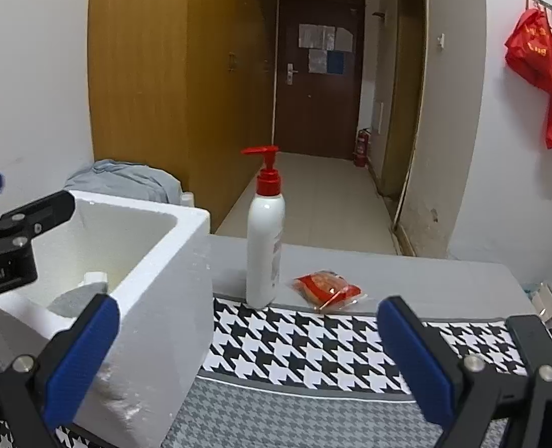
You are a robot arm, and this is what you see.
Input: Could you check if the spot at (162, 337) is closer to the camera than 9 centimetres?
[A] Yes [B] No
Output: B
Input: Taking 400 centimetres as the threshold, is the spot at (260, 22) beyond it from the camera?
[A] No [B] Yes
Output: A
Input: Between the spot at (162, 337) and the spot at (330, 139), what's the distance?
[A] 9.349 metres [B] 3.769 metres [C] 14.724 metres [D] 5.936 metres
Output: B
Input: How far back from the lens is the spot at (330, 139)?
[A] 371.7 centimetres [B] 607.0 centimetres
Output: A
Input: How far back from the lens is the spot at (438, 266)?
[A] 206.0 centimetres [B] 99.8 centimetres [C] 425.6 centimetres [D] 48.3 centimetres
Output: D
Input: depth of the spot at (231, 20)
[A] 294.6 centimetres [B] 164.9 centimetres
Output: B
